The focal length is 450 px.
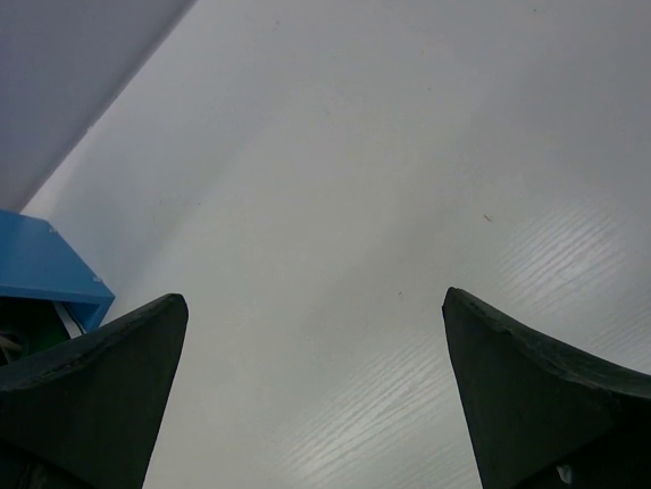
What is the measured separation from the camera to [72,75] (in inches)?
22.45

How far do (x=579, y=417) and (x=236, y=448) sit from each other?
1.283ft

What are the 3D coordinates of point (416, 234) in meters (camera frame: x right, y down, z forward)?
(0.074, -0.008, 0.366)

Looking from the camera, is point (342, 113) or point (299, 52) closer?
point (342, 113)

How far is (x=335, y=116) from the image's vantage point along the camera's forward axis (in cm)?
42.8

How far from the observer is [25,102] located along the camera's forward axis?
0.56m

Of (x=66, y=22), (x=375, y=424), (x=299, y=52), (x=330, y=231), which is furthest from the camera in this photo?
(x=66, y=22)

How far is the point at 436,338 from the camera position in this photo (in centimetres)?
34.1

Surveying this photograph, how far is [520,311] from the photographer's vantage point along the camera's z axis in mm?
317

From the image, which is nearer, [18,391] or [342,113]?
[18,391]

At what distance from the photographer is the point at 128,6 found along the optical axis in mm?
542

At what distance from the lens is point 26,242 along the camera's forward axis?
532mm

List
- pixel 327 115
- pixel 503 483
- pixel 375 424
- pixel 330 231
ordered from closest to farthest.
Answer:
1. pixel 503 483
2. pixel 375 424
3. pixel 330 231
4. pixel 327 115

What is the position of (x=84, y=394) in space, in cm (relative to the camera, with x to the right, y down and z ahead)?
(-4.8, 3.0, 8.9)

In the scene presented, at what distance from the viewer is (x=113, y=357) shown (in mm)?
100

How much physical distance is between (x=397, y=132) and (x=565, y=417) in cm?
34.5

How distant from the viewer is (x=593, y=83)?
32.5 cm

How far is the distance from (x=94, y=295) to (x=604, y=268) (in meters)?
0.50

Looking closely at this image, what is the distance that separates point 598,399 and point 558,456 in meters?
0.02

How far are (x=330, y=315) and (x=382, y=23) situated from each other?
0.914ft

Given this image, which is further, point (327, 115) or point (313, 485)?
point (327, 115)

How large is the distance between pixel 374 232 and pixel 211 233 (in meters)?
0.18

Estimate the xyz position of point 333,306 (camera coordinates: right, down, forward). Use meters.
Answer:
(0.007, 0.053, 0.388)
